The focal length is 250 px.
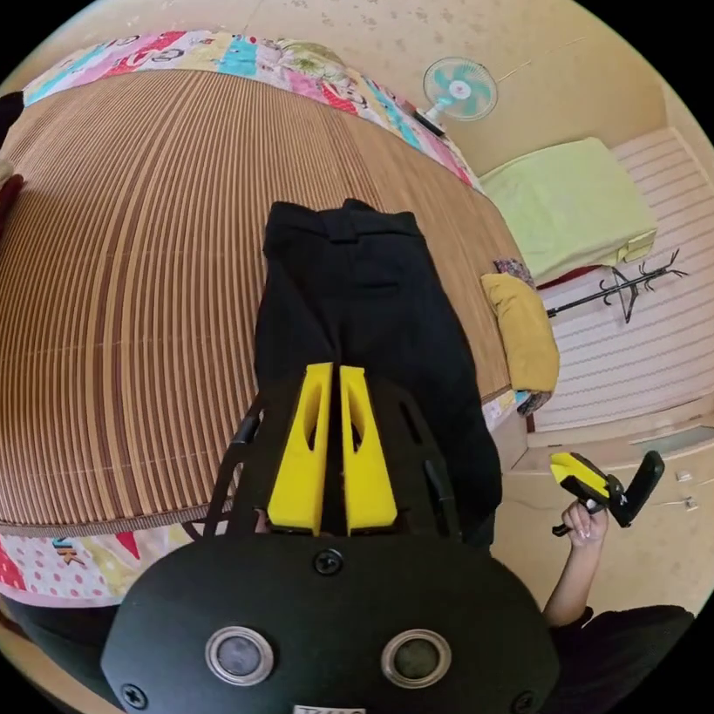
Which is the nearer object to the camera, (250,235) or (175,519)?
(175,519)

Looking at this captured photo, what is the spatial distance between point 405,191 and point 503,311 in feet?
1.178

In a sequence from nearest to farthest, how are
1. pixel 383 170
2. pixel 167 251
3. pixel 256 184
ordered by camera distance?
pixel 167 251, pixel 256 184, pixel 383 170

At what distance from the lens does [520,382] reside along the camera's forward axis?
19.99 inches

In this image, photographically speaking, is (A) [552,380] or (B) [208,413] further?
(A) [552,380]

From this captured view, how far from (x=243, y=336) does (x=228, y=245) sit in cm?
10.4

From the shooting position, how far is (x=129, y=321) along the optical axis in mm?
148

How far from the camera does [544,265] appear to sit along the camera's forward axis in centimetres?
143.6

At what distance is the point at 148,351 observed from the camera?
153mm

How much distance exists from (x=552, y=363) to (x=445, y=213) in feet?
1.628

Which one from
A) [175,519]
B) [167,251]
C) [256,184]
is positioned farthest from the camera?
[256,184]

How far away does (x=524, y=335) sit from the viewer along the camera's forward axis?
52.2 centimetres

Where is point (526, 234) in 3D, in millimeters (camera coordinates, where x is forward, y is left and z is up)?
(1492, -1283, 925)

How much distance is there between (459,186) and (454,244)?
446 millimetres

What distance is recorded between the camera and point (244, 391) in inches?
7.56

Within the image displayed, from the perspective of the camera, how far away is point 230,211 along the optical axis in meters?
0.228

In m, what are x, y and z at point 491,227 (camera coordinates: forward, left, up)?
(0.795, -0.516, 0.496)

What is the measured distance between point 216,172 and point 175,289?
18.5cm

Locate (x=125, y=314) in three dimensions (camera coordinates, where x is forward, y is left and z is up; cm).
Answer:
(14.7, 19.1, 3.9)

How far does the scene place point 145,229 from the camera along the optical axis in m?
0.168

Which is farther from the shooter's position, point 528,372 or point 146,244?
point 528,372

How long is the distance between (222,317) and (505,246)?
3.348 ft

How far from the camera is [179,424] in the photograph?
0.505 ft
